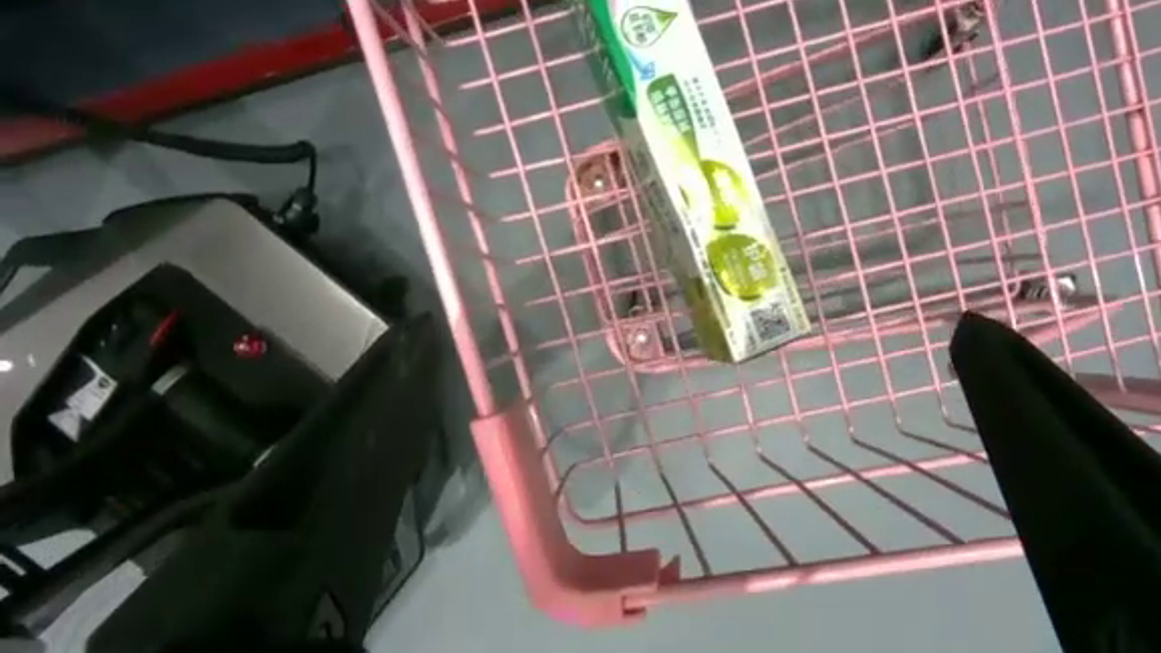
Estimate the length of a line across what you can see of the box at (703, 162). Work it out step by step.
Physical span ≈ 5.1 cm
Opposite edges: (644, 185), (742, 148)
Apparent span = √((742 - 644)² + (185 - 148)²) = 105 px
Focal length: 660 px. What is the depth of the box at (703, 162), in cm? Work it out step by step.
Depth = focal length · physical span / apparent span = 660 · 5.1 / 105 = 32.1 cm
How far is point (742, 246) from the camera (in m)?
0.32
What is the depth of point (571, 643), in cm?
102.7
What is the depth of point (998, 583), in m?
0.97
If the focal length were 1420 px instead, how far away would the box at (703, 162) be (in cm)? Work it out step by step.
Depth = focal length · physical span / apparent span = 1420 · 5.1 / 105 = 69.0 cm
